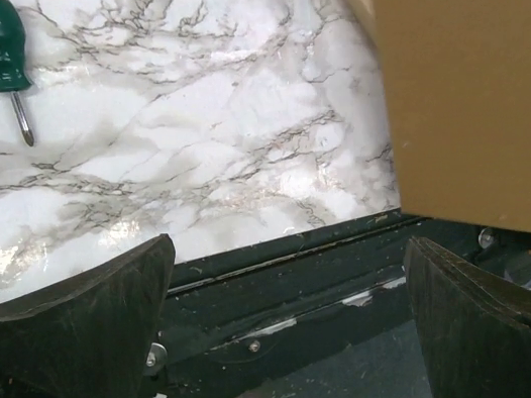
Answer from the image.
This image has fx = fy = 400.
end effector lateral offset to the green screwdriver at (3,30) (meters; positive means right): -0.187
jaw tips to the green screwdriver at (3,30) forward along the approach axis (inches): 6.3
